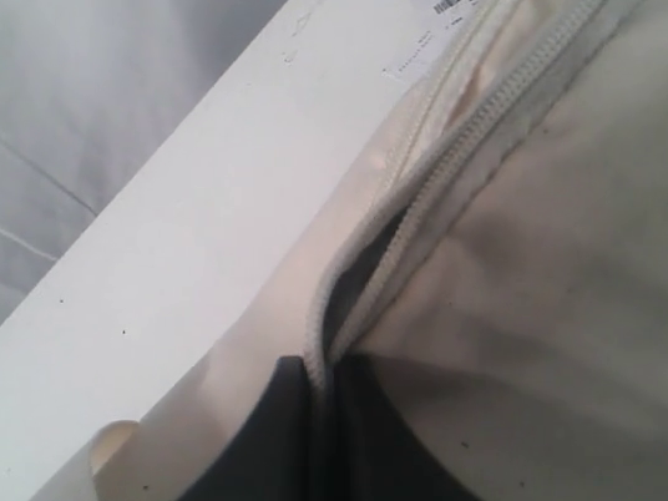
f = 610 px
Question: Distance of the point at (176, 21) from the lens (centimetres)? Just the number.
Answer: 43.4

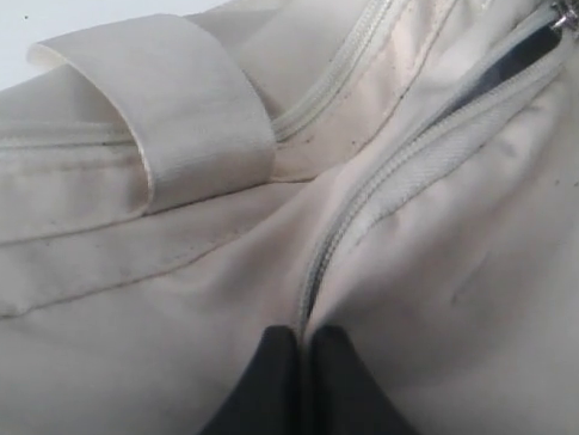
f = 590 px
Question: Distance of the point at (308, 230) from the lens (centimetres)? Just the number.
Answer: 14.8

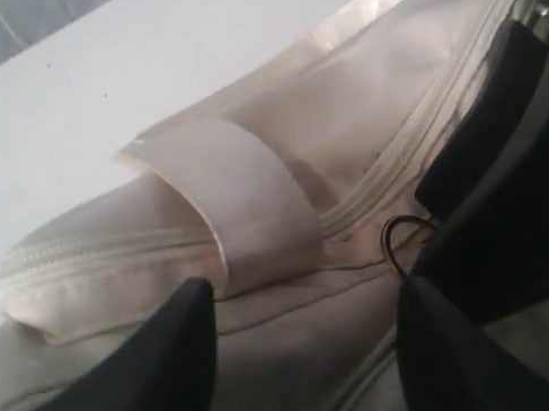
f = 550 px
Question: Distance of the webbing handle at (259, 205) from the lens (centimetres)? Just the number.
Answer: 15.1

